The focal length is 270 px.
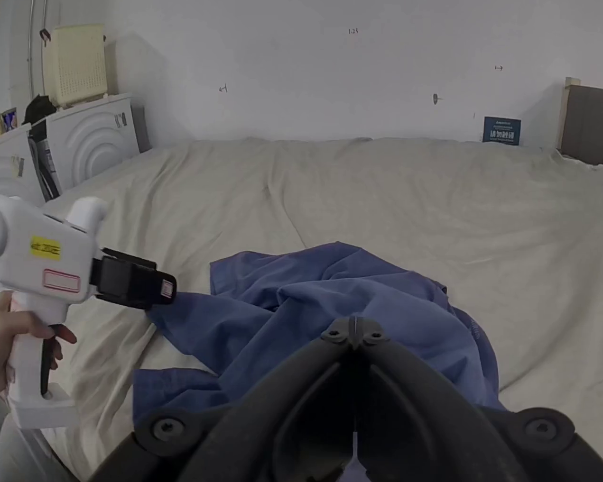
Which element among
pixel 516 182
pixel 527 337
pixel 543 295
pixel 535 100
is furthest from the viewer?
pixel 535 100

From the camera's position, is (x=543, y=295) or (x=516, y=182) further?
(x=516, y=182)

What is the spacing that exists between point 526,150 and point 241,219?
0.999 meters

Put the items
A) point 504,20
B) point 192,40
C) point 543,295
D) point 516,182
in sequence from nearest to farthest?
point 543,295 → point 516,182 → point 504,20 → point 192,40

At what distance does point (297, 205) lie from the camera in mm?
537

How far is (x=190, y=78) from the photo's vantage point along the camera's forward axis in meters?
1.169

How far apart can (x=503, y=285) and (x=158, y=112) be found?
1.727m

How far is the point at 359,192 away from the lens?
1.842ft

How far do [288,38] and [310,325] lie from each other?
1163 mm

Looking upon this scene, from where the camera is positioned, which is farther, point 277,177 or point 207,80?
point 207,80

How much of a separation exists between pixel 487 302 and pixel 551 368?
11.7cm

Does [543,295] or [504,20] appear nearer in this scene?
[543,295]

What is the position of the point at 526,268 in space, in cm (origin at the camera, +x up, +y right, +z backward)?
(-5.1, 31.3, -29.1)

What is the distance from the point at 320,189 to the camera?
596 millimetres

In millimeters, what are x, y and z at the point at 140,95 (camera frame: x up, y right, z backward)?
(820, -1034, -1320)

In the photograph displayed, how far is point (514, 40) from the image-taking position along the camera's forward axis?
615mm

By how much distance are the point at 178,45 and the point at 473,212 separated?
152.9cm

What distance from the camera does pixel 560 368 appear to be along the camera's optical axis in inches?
6.66

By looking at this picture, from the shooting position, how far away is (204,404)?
207 millimetres

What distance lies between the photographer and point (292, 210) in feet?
1.731

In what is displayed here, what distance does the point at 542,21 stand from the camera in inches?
19.95

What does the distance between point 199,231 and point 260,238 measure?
13.0cm

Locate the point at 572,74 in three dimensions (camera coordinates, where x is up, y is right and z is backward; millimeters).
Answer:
(668, 1108, -559)
